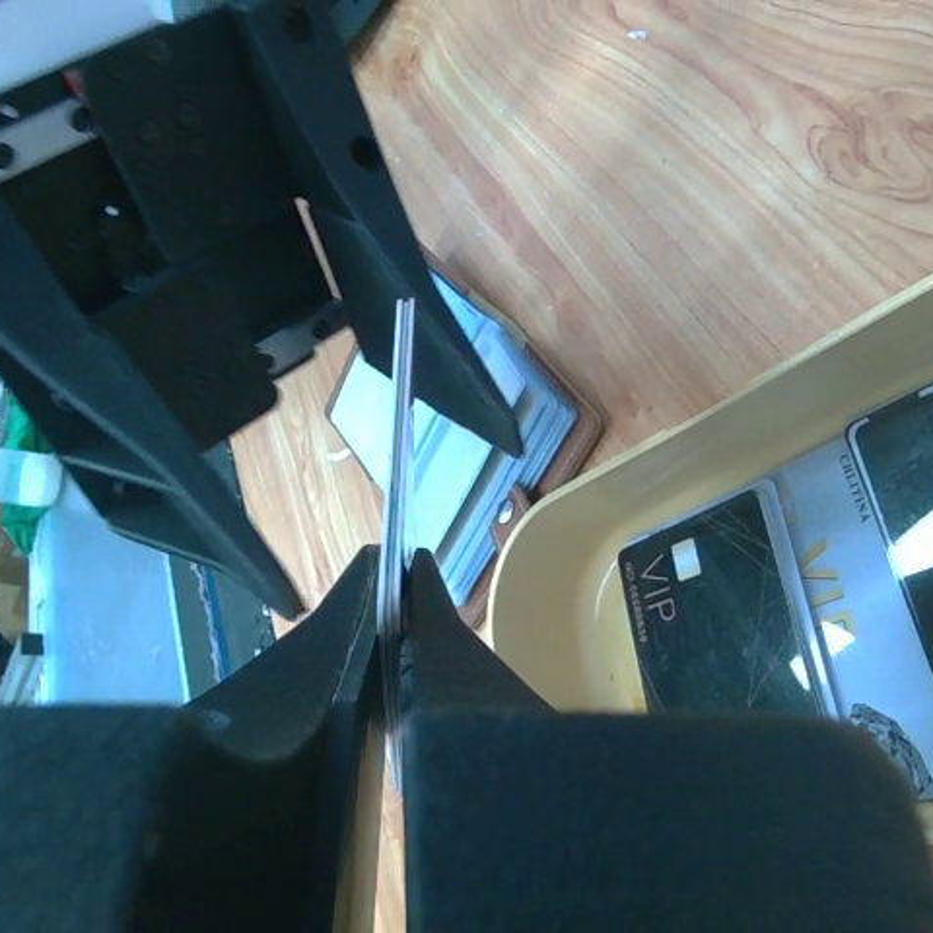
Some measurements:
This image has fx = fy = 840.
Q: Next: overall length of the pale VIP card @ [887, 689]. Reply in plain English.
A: Around 8.3 centimetres, longest side.
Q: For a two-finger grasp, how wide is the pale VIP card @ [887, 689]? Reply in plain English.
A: Maybe 2.1 centimetres.
